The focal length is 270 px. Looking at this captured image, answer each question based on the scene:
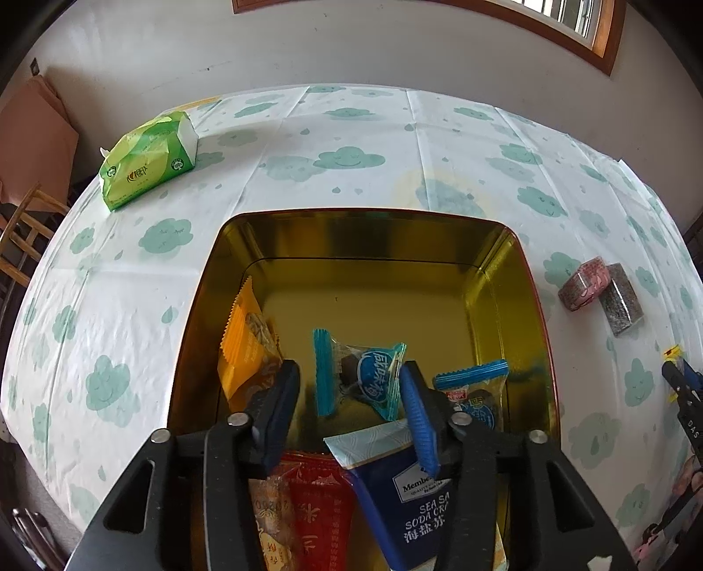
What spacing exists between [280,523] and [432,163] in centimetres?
30.7

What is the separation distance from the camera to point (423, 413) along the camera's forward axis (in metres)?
0.082

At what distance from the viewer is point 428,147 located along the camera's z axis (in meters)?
0.258

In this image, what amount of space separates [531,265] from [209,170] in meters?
0.334

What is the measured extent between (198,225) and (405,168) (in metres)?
0.202

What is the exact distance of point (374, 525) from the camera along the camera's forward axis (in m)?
0.080

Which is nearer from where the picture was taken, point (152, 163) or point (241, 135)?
point (152, 163)

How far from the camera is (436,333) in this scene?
16.2 centimetres

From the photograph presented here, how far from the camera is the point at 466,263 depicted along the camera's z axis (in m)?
0.175

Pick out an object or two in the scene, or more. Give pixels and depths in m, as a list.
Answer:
- gold tin (501, 246): 0.145 m
- blue-wrapped candy (365, 378): 0.127 m

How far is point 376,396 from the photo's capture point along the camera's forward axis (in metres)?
0.127

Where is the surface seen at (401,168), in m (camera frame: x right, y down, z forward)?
(0.051, -0.127, 0.239)

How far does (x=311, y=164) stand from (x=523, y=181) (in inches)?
9.18

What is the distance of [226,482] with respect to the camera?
0.051m

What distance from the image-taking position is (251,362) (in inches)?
4.18

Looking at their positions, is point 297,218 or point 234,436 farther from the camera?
point 297,218

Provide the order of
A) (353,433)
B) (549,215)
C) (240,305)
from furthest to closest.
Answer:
(549,215) → (240,305) → (353,433)

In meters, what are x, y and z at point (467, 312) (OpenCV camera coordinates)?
(0.078, 0.009, 0.167)
